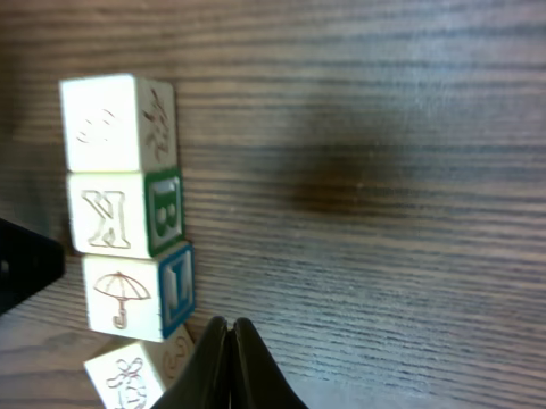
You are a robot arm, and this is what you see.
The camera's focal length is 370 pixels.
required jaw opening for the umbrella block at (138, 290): 39 mm.
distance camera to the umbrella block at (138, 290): 127 mm.
